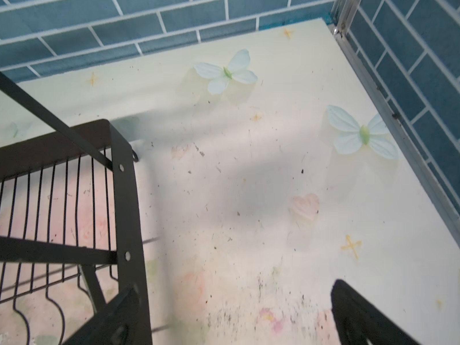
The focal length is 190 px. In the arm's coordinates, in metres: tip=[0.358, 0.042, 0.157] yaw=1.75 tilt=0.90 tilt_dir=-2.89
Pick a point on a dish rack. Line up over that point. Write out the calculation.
Dish rack: at (25, 188)
Going straight down, the gripper lands at: (242, 282)
Gap right in the picture ≈ -0.316 m
Gap up in the picture ≈ 0.118 m
Picture right, in the arm's axes = (cos(yaw), sin(yaw)) = (cos(1.75), sin(1.75)) = (-0.178, 0.984)
Picture up, in the arm's axes = (-sin(yaw), cos(yaw)) = (-0.984, -0.178)
Move = gap right · picture right + gap up · picture up = -0.316 · (-0.178, 0.984) + 0.118 · (-0.984, -0.178) = (-0.060, -0.332) m
Goal = tip + move = (0.358, 0.042) + (-0.060, -0.332) = (0.298, -0.290) m
Length of the move = √((-0.060)² + (-0.332)²) = 0.337 m
Lined up before the move (within 0.02 m)? 0.337 ≥ 0.02, so no
